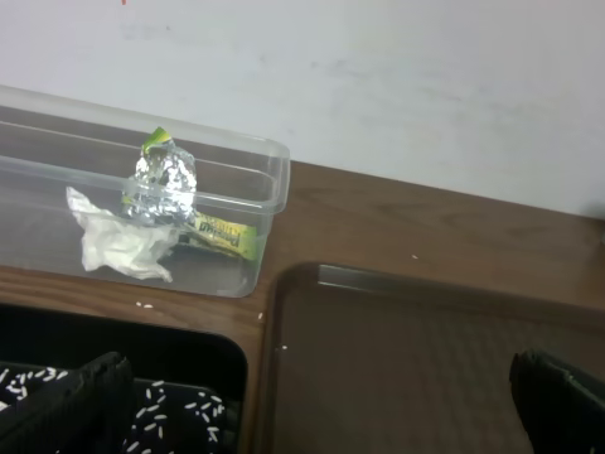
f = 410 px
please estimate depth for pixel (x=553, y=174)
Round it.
Approximately 25 inches.
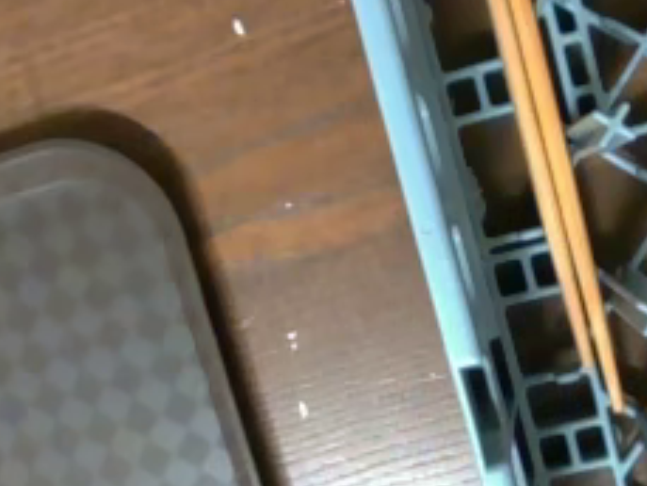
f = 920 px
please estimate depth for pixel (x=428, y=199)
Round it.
Approximately 10 inches.
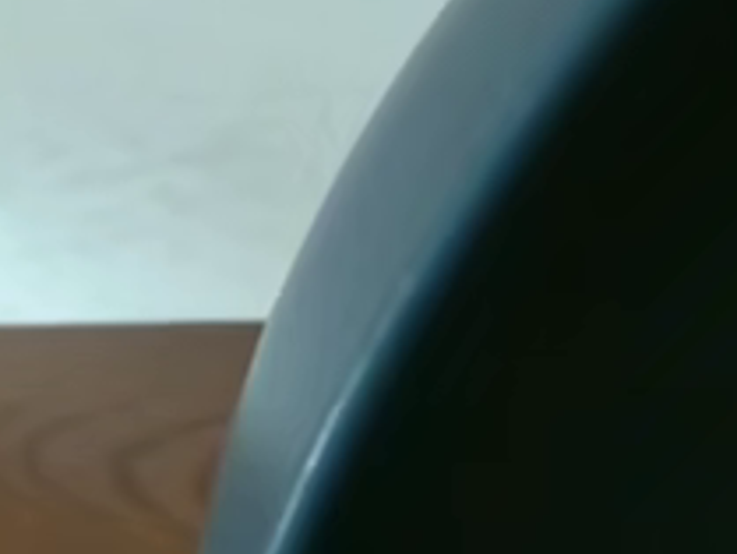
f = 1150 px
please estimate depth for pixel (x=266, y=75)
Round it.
Approximately 19 inches.
